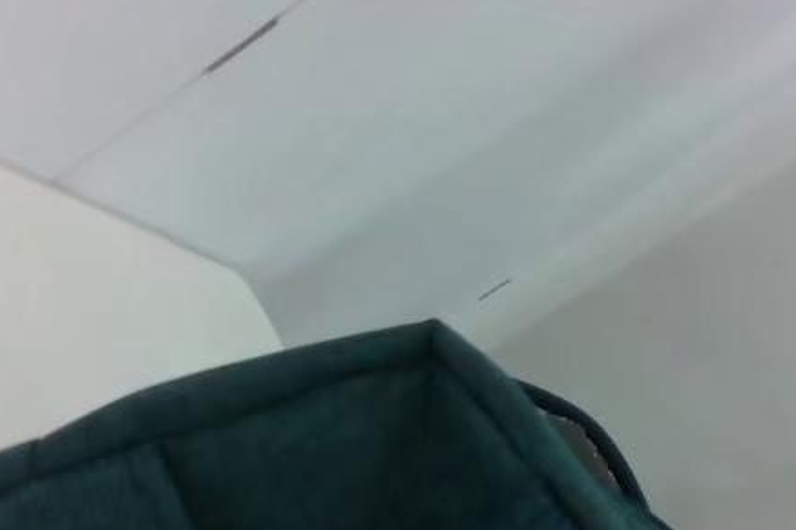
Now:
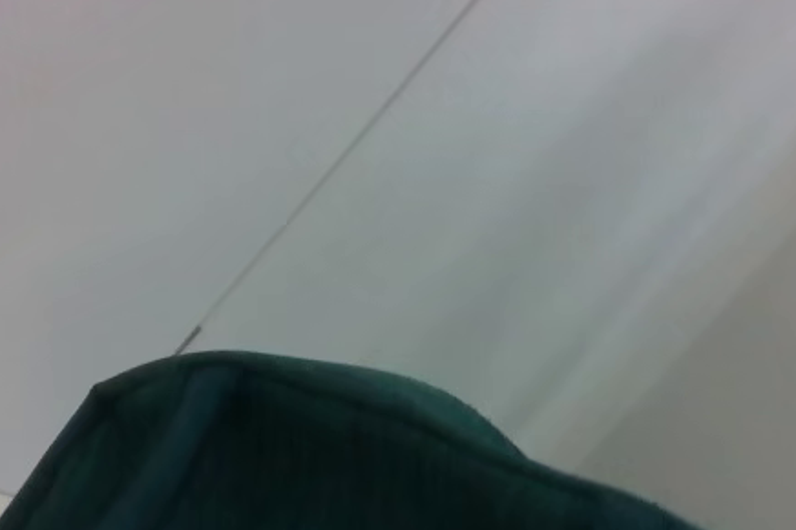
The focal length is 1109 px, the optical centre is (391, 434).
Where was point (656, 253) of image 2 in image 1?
out of view
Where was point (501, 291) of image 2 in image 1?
[626, 62]
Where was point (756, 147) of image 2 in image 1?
out of view
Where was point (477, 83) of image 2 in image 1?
out of view
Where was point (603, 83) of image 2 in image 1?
out of view
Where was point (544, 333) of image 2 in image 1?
[653, 120]
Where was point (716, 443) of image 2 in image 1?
[778, 280]
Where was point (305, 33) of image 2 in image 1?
out of view
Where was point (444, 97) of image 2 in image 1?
out of view
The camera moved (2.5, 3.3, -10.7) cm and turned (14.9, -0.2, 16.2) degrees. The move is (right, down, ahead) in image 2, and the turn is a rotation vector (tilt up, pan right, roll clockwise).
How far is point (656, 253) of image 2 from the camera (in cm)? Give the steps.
Match in image 1: out of view, so can't triangulate
Estimated depth ≈ 120.4 cm
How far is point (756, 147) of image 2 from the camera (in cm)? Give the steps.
Match in image 1: out of view, so can't triangulate
Estimated depth ≈ 122.0 cm
